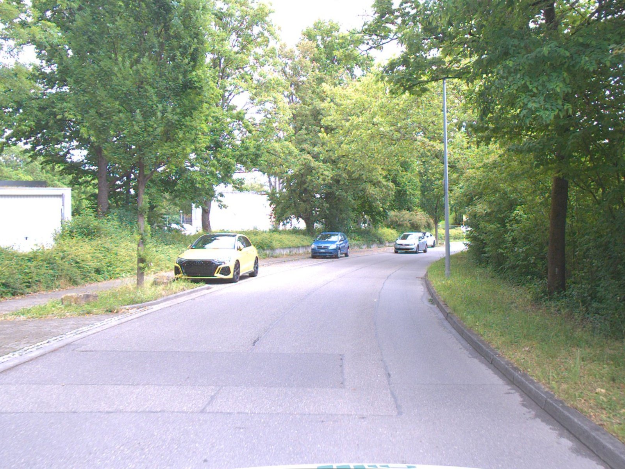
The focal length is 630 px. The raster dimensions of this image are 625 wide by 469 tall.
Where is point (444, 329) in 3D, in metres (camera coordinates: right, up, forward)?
(2.18, -1.49, 10.33)

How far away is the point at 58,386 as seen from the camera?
6.45 metres

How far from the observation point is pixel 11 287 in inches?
575

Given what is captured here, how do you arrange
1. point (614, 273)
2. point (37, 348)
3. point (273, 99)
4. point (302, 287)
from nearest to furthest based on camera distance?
1. point (37, 348)
2. point (614, 273)
3. point (302, 287)
4. point (273, 99)

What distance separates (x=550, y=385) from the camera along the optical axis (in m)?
5.97

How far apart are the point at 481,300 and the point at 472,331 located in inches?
120

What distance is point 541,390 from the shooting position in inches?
233

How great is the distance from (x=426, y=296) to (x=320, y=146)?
1055 inches

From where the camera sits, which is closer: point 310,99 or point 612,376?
point 612,376

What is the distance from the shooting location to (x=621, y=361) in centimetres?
667

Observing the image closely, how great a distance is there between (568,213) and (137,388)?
32.4 feet

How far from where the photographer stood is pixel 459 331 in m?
10.1

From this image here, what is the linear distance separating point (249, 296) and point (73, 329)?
583 cm

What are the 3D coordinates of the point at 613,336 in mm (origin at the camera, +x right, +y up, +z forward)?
(4199, -1353, 8675)

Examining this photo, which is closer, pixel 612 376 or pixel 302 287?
pixel 612 376

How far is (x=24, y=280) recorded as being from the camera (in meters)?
15.3

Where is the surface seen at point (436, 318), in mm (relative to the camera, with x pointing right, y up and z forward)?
(2323, -1491, 11733)

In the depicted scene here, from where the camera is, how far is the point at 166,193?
30738 millimetres

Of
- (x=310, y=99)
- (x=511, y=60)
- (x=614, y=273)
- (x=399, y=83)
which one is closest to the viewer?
(x=511, y=60)

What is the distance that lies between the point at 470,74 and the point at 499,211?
11.9 meters

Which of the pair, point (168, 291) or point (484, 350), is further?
point (168, 291)

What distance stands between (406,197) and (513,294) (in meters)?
39.8

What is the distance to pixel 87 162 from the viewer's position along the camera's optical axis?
34.5 metres
